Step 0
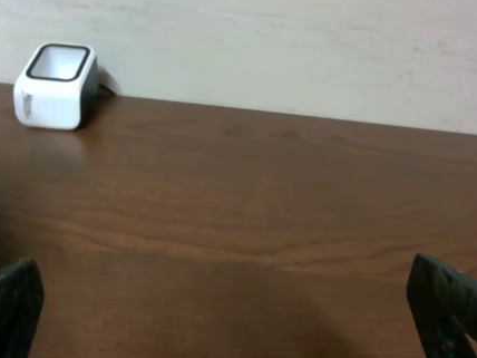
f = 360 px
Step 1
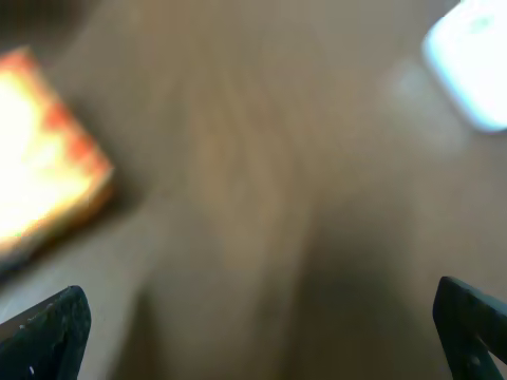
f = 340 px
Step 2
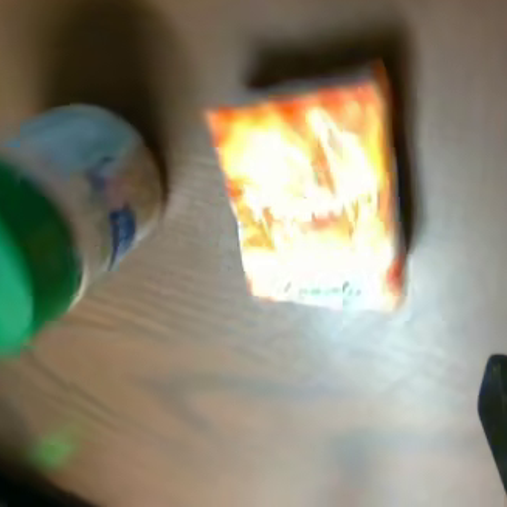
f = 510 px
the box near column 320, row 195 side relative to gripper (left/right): right
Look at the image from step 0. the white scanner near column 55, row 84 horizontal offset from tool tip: left by 8.4 inches
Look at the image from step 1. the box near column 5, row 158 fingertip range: 3.3 inches
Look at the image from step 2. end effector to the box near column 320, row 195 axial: 2.8 inches
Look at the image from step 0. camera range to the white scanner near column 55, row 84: 18.1 inches
